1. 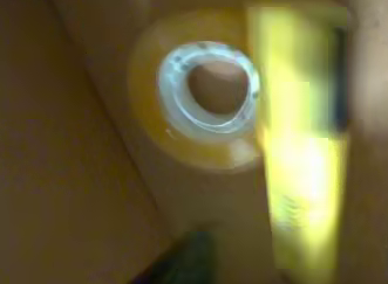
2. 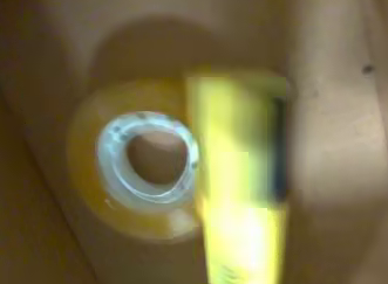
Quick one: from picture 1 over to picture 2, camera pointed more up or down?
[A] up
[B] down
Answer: A
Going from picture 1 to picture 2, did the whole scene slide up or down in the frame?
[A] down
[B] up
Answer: A
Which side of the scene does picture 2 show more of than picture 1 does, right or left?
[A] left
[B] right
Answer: B
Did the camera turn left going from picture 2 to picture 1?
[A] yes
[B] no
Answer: A
